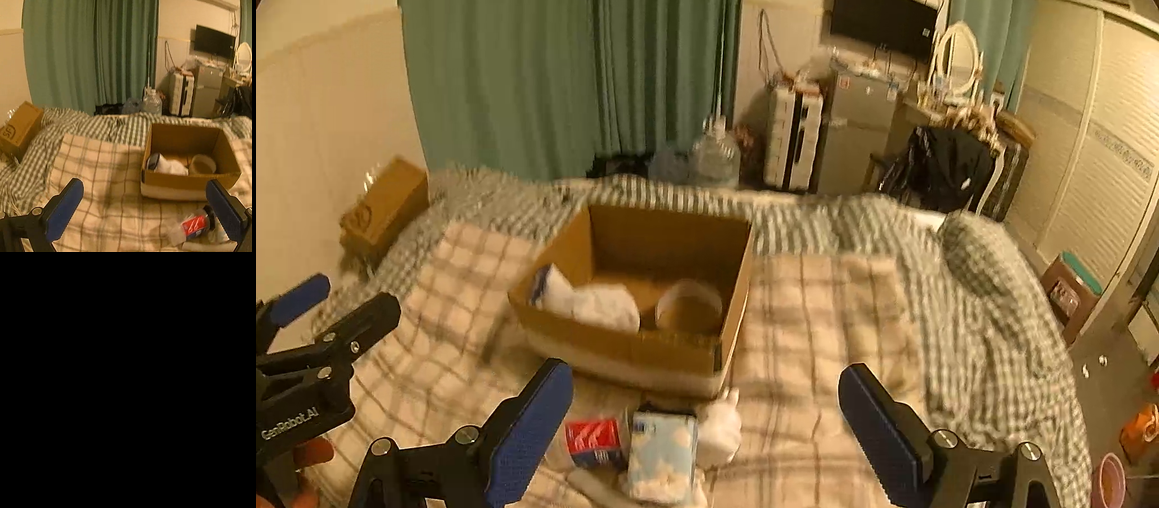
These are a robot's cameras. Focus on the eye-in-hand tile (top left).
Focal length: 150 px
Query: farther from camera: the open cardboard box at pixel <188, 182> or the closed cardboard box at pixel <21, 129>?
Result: Probably the closed cardboard box.
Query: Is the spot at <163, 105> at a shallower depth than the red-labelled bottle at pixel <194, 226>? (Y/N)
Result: N.
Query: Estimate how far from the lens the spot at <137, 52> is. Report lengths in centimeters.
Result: Roughly 210.1 centimeters.
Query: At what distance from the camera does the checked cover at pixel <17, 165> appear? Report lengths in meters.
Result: Roughly 0.383 meters from the viewpoint.
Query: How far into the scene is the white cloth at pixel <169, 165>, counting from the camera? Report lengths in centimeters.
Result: Estimated at 30.4 centimeters.
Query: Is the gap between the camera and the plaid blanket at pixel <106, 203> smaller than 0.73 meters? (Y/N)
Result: Y.
